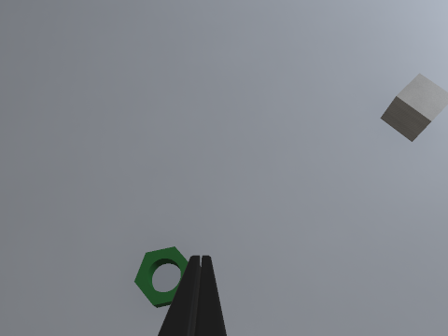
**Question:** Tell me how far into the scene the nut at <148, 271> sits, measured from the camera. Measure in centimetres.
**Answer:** The depth is 24 cm.

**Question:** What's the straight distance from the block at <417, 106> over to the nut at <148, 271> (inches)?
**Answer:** That's roughly 9 in.

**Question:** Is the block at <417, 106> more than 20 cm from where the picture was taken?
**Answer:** Yes

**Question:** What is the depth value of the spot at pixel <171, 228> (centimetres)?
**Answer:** Its depth is about 26 cm.

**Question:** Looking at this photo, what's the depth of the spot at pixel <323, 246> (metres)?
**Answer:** That's 0.26 m.

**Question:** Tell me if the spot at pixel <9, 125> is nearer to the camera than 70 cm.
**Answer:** Yes

